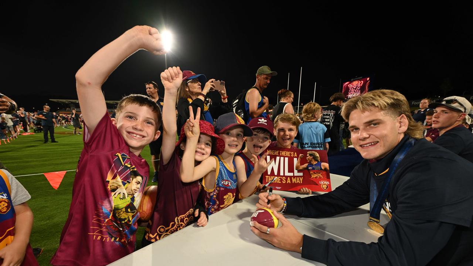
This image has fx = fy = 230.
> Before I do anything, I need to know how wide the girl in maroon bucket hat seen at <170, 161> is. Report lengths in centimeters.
~27.9 cm
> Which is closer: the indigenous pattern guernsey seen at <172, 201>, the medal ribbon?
The medal ribbon
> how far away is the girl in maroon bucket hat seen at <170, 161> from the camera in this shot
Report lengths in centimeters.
~102.2 cm
